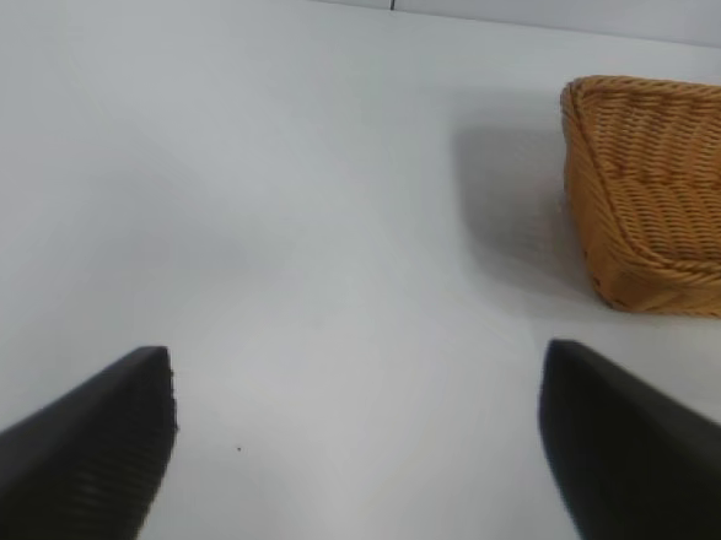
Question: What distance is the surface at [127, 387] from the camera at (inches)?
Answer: approx. 4.0 in

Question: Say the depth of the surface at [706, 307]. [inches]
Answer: approx. 16.6 in

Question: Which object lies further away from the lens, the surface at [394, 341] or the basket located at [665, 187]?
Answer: the basket located at [665, 187]

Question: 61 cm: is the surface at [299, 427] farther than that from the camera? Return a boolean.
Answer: false

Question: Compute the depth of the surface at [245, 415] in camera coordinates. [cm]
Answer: approx. 37.7 cm

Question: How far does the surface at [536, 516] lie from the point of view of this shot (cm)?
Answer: approx. 35.9 cm

